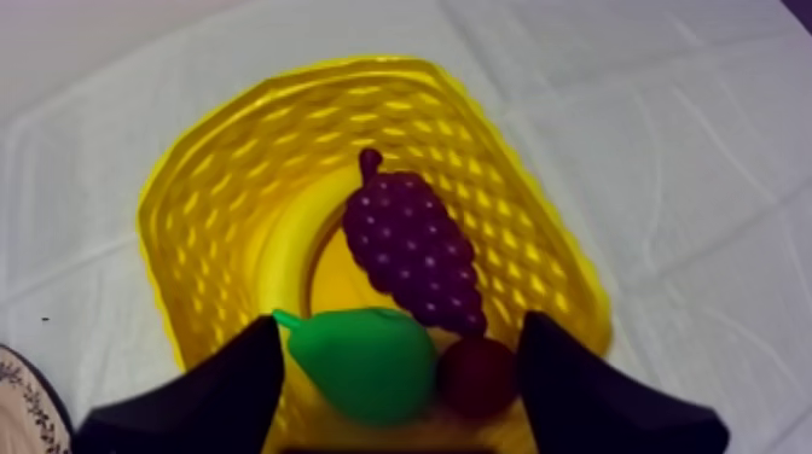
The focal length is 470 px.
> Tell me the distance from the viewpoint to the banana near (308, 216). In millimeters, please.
276 mm
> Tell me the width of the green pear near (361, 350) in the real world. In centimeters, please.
6.9 cm
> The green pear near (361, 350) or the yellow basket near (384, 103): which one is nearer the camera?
The green pear
